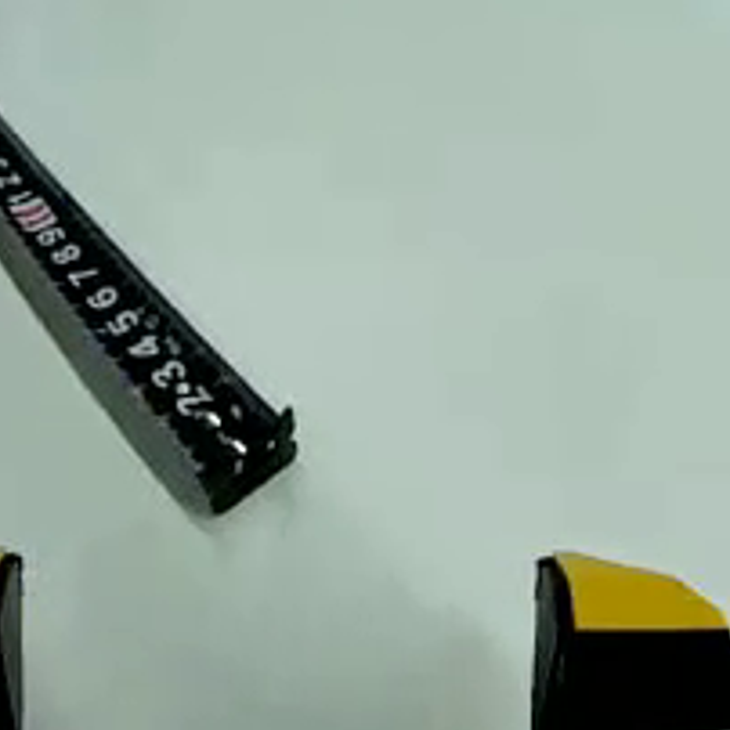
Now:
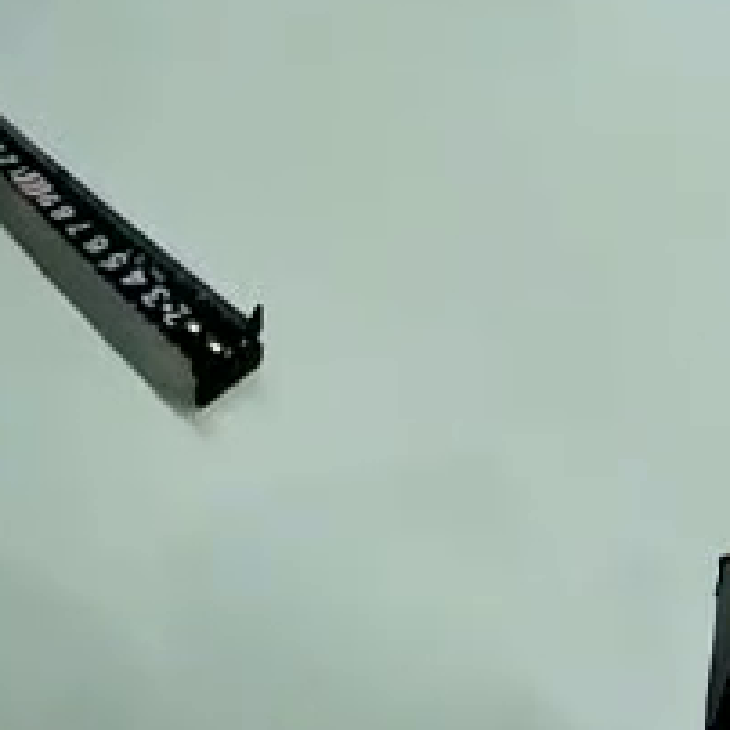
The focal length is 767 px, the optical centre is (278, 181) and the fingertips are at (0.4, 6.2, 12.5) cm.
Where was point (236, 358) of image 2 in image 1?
[261, 459]
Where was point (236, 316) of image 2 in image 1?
[264, 409]
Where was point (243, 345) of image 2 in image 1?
[271, 445]
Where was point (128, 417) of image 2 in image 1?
[133, 520]
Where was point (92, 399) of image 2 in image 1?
[92, 494]
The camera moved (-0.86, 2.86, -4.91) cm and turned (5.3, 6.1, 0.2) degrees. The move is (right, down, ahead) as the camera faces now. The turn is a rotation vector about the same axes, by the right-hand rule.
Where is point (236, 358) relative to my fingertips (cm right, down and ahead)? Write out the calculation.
Same point in image 1: (261, 459)
Lens distortion: small
Corrected for the turn = (261, 459) rotated by (-5.3, -6.1, -0.2) degrees = (178, 545)
Disparity in y = 545 − 358 = 187 px
Pixels from centre = 545 − 181 = 364 px
Depth = (focal length × move down − pixels from centre × move ahead) / disparity = (767 × 2.86 − 364 × (-4.91)) / 187 = (2193.62 − (-1787.24)) / 187 = 3980.86 / 187 = 21.3 cm
Right of the camera = (x − centre x) × depth / focal length = (236 − 278) × 21.3 / 767 = -1.2 cm
Down from the camera = (y − centre y) × depth / focal length = (358 − 181) × 21.3 / 767 = 4.9 cm
Offset = (right, down, depth) − fingertips = (-1.2, 4.9, 21.3) − (0.4, 6.2, 12.5) = (-1.6, -1.3, 8.8) cm
Is that point where the fingertips would close? no
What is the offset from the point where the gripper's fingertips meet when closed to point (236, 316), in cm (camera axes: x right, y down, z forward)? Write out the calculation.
Same point in image 1: (264, 409)
Lens distortion: small
Corrected for the turn = (264, 409) rotated by (-5.3, -6.1, -0.2) degrees = (181, 491)
Disparity in y = 491 − 316 = 175 px
Pixels from centre = 491 − 181 = 310 px
Depth = (focal length × move down − pixels from centre × move ahead) / disparity = (767 × 2.86 − 310 × (-4.91)) / 175 = (2193.62 − (-1522.1)) / 175 = 3715.72 / 175 = 21.2 cm
Right of the camera = (x − centre x) × depth / focal length = (236 − 278) × 21.2 / 767 = -1.2 cm
Down from the camera = (y − centre y) × depth / focal length = (316 − 181) × 21.2 / 767 = 3.7 cm
Offset = (right, down, depth) − fingertips = (-1.2, 3.7, 21.2) − (0.4, 6.2, 12.5) = (-1.6, -2.5, 8.7) cm
Is that point where the fingertips would close? no
